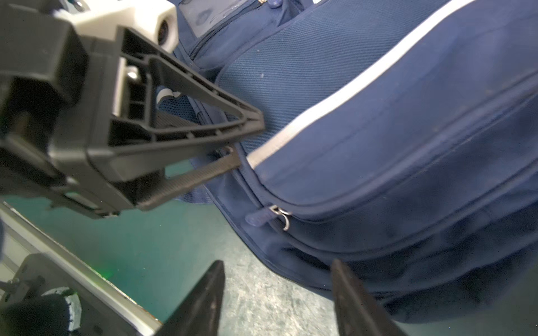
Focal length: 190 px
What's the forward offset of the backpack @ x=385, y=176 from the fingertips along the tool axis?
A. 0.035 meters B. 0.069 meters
A
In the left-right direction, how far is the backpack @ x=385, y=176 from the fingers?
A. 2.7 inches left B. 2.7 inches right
B
